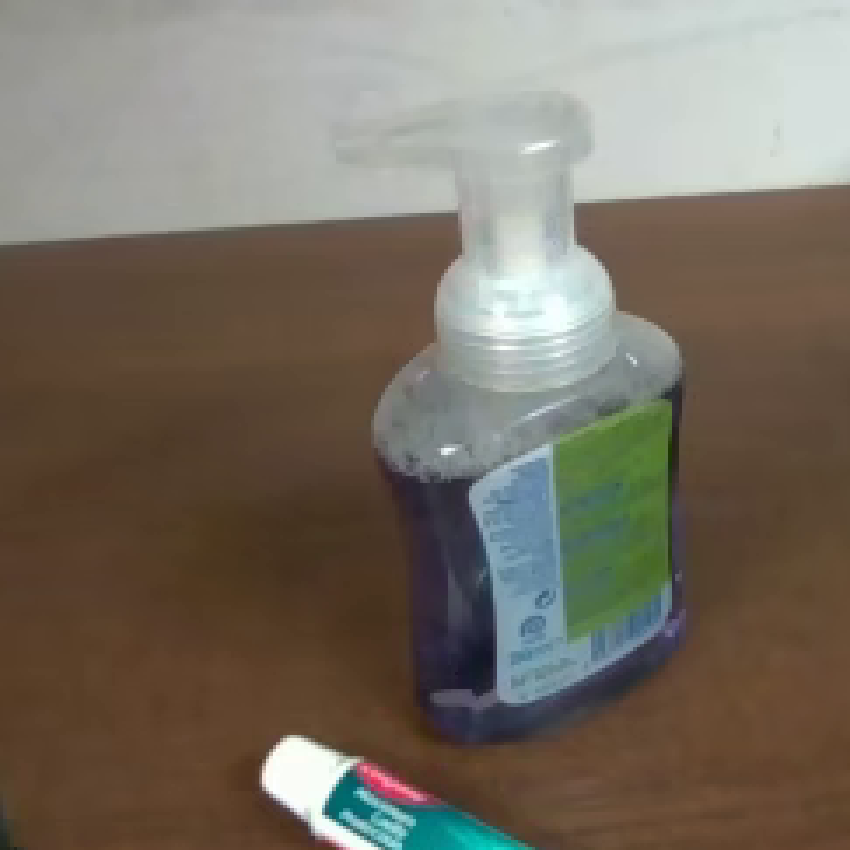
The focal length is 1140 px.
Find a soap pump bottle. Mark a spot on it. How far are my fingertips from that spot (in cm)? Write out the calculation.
Where the fingertips would meet: at (552, 788), depth ≈ 9.5 cm
Soap pump bottle: at (533, 407), depth ≈ 25.6 cm
Ahead = object depth - fingertip depth = 25.6 - 9.5 = 16.1 cm
Right of the fingertips ≈ -0.6 cm
Down from the fingertips ≈ -2.9 cm
Distance = √(ahead² + right² + down²) = √(16.1² + (-0.6)² + (-2.9)²) = 16.4 cm
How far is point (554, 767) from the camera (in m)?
0.299
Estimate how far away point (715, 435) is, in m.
0.424
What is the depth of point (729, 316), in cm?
50.3
